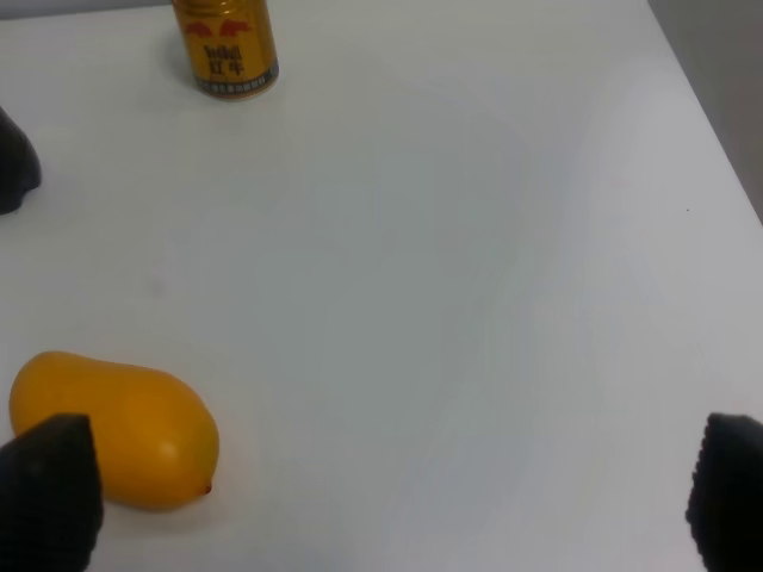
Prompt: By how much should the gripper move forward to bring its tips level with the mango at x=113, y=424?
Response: 7.7 in

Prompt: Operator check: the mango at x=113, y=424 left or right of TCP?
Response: left

